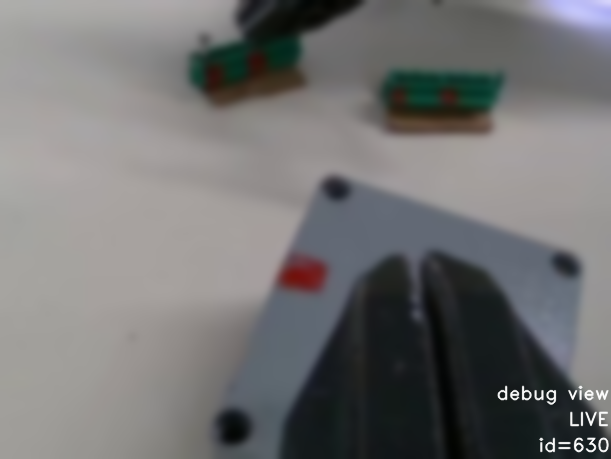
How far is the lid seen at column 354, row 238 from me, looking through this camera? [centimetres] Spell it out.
sixteen centimetres
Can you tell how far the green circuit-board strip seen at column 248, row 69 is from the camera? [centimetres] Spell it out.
twenty-four centimetres
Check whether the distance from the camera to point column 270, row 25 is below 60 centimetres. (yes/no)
yes
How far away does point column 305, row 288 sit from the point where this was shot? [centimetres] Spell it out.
fifteen centimetres
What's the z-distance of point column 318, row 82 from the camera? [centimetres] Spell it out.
twenty-six centimetres
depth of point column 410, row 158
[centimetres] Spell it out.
twenty-four centimetres
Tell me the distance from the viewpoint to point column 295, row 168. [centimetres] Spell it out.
twenty-three centimetres
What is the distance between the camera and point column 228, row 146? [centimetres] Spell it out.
twenty-four centimetres
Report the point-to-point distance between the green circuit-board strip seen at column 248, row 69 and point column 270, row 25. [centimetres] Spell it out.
two centimetres
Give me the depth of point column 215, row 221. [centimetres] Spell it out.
twenty-two centimetres
